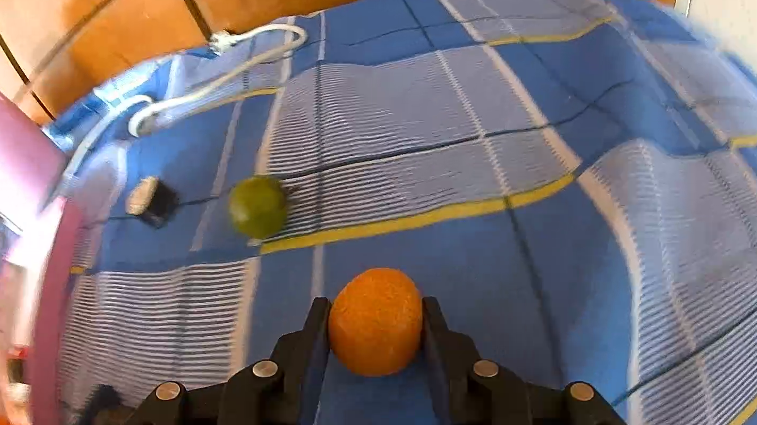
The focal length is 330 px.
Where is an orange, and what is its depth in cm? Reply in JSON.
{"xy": [376, 314], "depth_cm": 10.1}
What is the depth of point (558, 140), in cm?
16.2
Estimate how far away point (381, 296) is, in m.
0.105
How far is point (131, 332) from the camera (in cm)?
14.8
